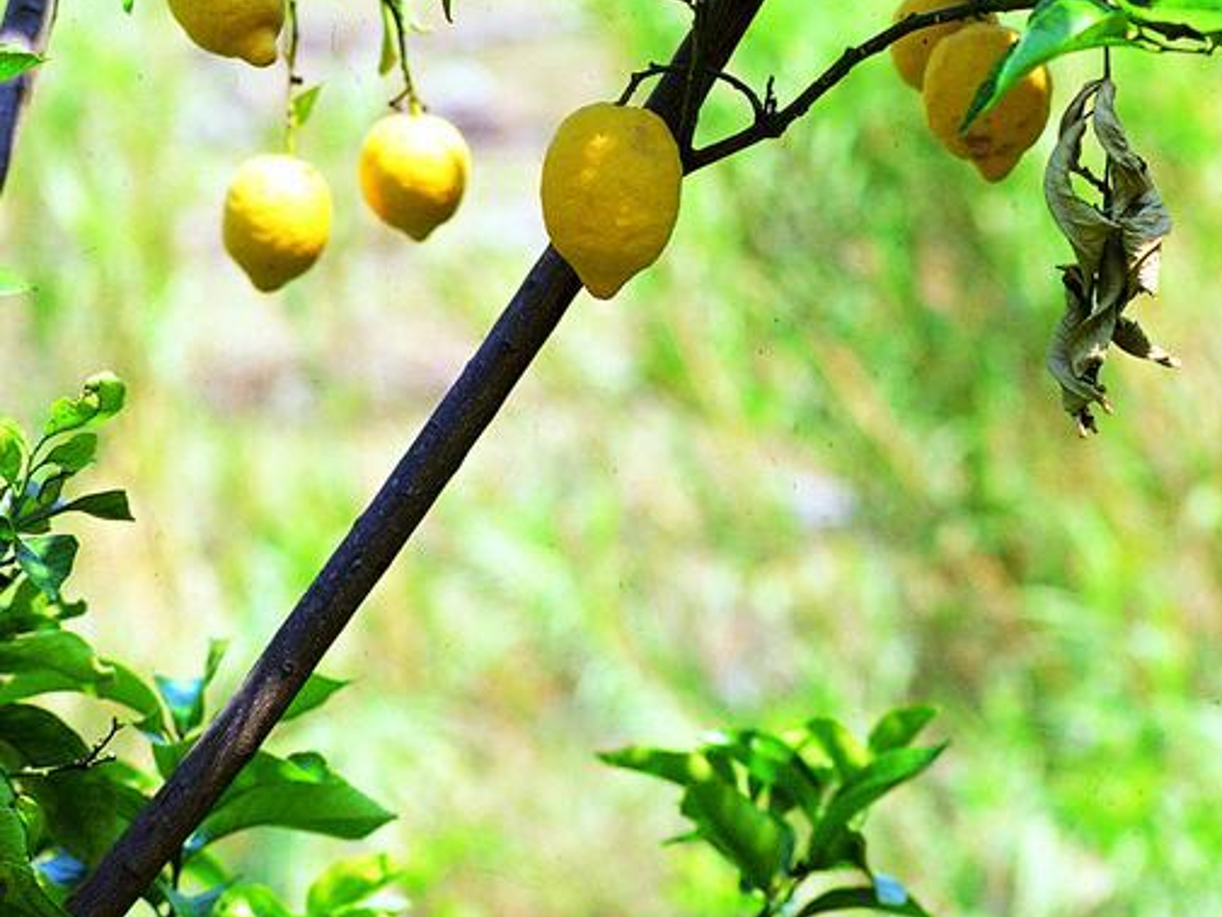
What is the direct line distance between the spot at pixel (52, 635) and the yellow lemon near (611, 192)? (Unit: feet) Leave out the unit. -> 1.2
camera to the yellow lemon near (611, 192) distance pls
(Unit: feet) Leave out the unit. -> 5.6
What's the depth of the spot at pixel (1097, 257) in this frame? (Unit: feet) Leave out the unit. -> 5.5
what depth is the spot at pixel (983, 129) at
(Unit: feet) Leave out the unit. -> 5.9
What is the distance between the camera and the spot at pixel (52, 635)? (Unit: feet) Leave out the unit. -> 5.9
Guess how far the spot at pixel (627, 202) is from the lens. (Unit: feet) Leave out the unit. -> 5.6
